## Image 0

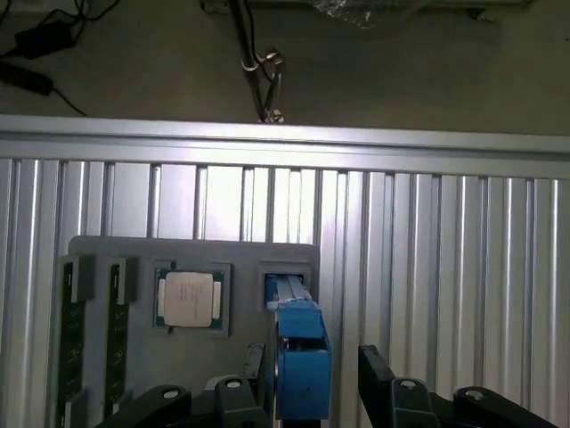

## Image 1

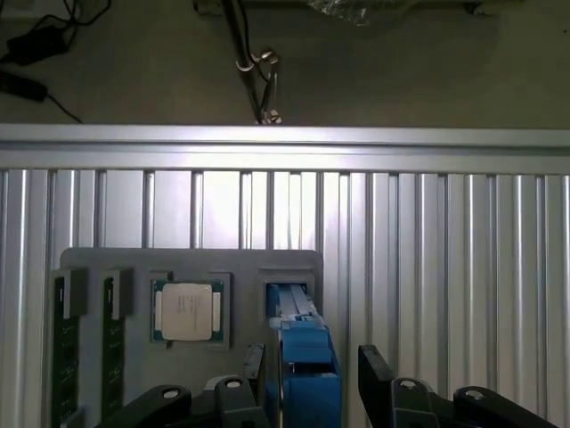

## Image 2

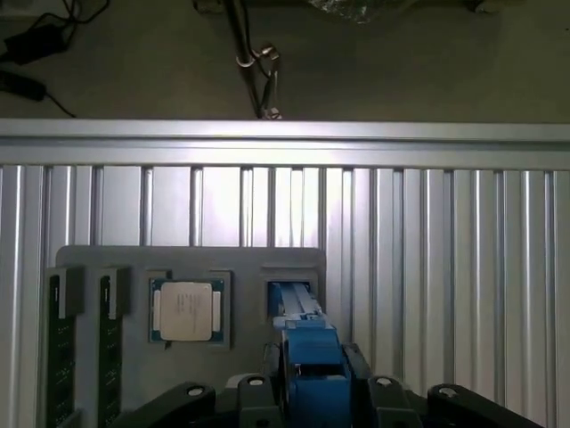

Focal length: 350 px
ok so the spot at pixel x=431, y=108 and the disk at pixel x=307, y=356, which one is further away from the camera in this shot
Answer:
the spot at pixel x=431, y=108
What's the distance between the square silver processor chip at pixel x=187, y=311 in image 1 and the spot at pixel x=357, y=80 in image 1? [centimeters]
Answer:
104.4 centimeters
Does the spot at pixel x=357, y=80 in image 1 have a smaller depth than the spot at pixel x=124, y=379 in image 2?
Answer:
nope
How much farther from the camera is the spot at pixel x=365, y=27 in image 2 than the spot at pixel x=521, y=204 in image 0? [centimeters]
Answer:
82.3 centimeters
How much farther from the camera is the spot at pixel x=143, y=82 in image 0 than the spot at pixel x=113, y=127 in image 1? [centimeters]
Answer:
84.1 centimeters
